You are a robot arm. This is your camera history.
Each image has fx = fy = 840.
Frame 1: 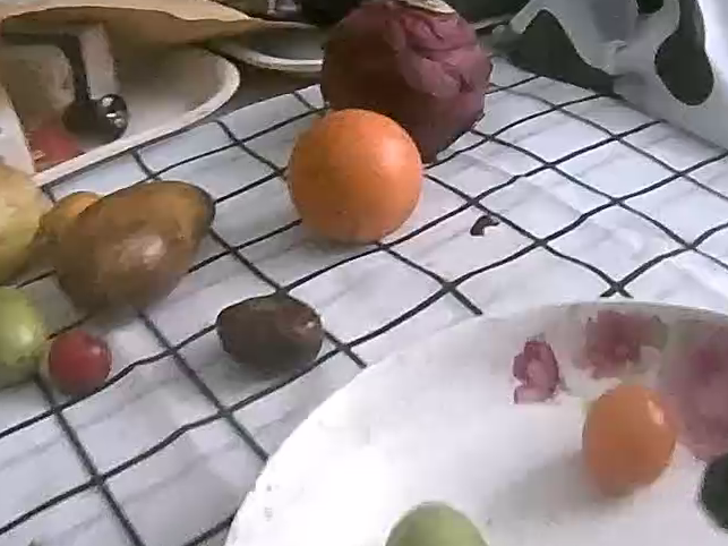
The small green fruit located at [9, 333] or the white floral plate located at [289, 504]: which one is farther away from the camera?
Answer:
the small green fruit
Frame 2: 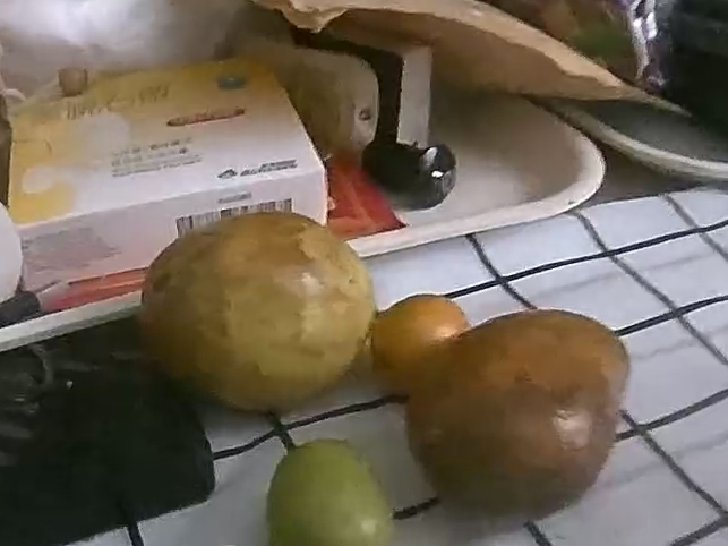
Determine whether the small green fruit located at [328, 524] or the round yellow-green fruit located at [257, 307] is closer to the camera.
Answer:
the small green fruit
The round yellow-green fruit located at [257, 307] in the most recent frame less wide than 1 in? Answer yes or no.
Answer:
no
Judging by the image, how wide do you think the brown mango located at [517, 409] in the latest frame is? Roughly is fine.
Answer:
about 2 in
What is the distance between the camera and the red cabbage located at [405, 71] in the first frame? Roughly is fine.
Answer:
about 13 in
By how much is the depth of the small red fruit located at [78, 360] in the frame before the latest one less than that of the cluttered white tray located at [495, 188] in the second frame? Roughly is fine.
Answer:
2 in
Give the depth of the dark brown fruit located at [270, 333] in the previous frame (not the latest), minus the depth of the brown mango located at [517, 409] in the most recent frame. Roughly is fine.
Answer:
3 in
